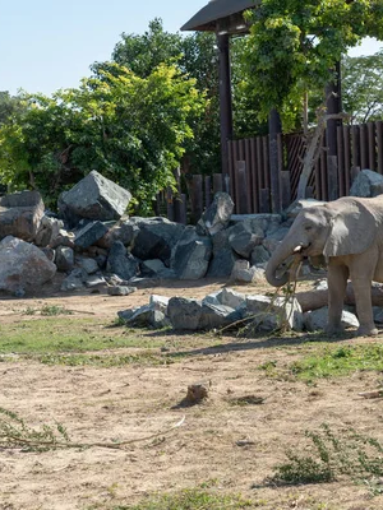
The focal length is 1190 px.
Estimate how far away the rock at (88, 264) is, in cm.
1960.9
